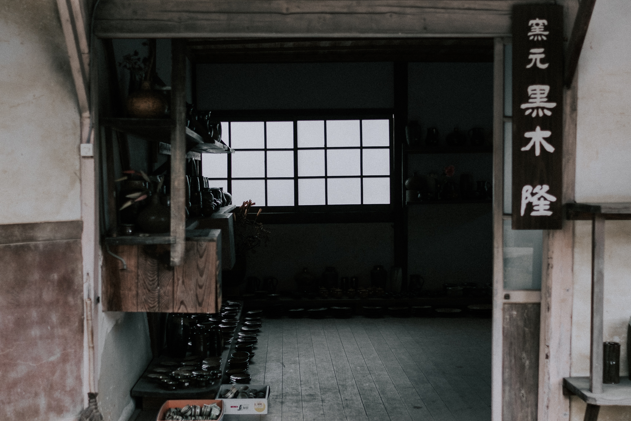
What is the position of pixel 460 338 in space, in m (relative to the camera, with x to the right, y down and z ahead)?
(1.35, 1.19, 5.94)

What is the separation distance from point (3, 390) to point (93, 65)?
4.99 feet

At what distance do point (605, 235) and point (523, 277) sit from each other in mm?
430

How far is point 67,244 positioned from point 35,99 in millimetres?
666

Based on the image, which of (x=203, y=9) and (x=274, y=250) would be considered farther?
(x=274, y=250)

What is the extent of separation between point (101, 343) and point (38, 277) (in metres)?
0.54

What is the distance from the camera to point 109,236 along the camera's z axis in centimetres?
319

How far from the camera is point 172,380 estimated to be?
157 inches

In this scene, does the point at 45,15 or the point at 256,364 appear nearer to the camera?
the point at 45,15

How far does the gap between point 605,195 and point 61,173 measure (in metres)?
2.55

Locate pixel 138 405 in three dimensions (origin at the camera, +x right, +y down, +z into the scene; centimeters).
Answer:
(-111, 122, 398)

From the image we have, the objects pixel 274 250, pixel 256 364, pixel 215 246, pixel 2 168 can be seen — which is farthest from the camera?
pixel 274 250

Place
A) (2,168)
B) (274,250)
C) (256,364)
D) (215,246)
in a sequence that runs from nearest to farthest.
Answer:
(2,168), (215,246), (256,364), (274,250)

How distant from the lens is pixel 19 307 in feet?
9.19

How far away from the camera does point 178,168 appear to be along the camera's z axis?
3107 mm

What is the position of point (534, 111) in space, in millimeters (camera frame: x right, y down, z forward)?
(1002, -452, 2946)

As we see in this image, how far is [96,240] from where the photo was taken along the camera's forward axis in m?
3.04

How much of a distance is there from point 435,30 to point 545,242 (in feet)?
3.77

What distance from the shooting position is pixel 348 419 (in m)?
3.77

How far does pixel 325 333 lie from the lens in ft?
20.2

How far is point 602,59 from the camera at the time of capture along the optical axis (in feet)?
10.0

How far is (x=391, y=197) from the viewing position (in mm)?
7594
